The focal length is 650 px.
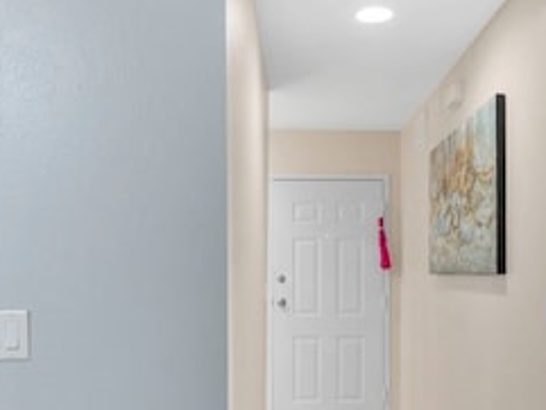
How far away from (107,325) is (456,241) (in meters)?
2.21

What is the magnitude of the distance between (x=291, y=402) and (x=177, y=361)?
12.7ft

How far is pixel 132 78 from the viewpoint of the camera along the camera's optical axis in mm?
1644

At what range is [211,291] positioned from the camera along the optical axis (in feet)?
5.19

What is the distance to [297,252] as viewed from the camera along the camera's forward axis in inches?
212

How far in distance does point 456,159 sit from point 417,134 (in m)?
1.35

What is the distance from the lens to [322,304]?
209 inches

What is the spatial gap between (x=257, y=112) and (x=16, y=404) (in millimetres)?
1880

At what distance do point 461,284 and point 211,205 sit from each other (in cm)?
218

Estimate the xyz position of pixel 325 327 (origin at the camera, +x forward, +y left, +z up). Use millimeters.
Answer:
(5303, -441, -1028)

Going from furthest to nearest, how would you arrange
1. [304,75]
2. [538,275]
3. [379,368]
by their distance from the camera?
[379,368] > [304,75] > [538,275]

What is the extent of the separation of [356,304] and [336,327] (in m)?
0.25

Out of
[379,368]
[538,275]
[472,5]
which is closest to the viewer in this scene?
[538,275]

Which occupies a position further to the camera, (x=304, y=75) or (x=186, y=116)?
(x=304, y=75)

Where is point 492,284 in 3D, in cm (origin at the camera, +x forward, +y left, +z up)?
(284, -99, -36)

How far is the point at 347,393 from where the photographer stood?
17.2 feet

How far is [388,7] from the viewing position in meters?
2.93

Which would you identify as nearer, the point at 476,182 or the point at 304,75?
the point at 476,182

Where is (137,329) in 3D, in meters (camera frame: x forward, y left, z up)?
(1.58, 0.33, -0.31)

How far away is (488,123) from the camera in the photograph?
286cm

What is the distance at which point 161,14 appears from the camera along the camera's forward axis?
166cm

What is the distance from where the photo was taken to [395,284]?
17.6 feet

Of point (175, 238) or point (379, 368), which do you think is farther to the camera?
point (379, 368)
